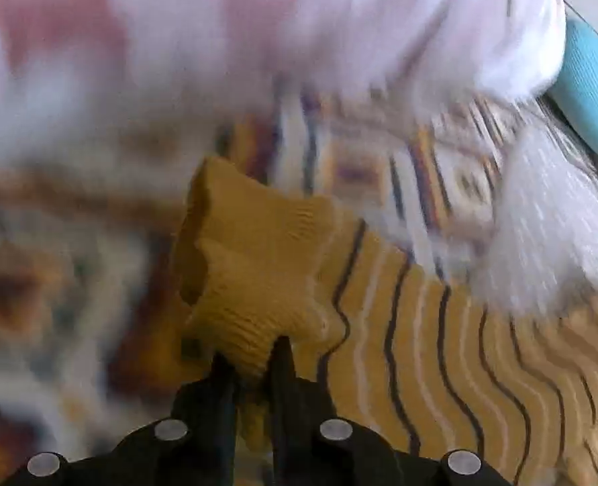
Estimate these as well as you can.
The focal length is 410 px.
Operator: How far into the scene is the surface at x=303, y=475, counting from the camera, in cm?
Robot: Maybe 6.7 centimetres.
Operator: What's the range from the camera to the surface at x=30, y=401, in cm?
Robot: Roughly 12.6 centimetres from the viewpoint.
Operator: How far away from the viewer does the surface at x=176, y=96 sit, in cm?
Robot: Its depth is about 18.7 centimetres.
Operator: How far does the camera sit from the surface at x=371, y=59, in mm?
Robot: About 280 millimetres from the camera.
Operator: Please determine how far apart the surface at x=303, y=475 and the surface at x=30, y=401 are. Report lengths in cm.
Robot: ~12.0 centimetres
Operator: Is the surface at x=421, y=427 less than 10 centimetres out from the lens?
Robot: No
